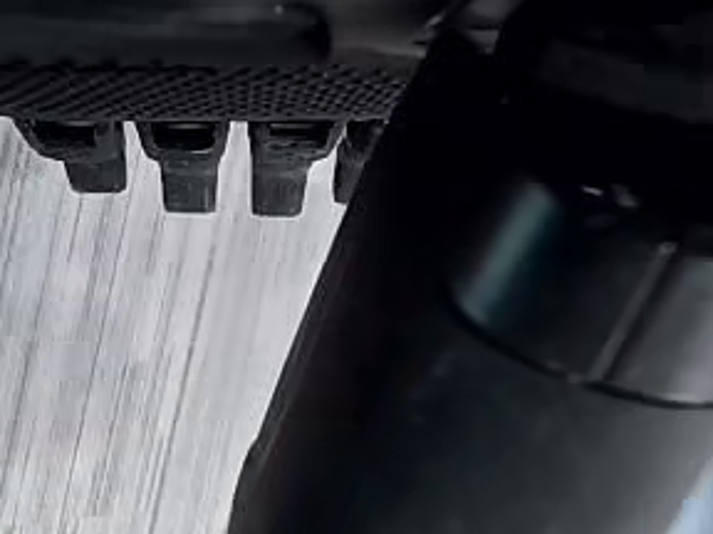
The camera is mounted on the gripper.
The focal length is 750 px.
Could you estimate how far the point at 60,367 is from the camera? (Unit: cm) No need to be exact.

71 centimetres, roughly.

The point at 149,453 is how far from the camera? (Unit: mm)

Estimated at 844 millimetres.

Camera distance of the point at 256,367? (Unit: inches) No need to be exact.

39 inches, roughly.

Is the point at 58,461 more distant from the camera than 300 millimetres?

yep

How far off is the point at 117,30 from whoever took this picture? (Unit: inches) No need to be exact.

2 inches from the camera.

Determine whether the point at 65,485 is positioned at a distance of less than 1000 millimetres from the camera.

yep

